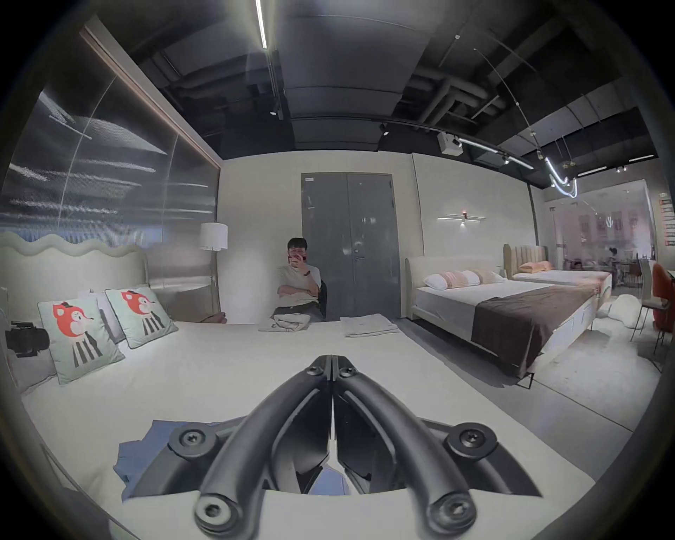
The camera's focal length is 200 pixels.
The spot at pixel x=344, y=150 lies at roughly 2.88 metres from the camera.
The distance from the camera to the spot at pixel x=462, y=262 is 2.86 metres.
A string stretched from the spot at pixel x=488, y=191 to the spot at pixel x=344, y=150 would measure 3.00 metres.
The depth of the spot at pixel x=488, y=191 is 3.12 metres.
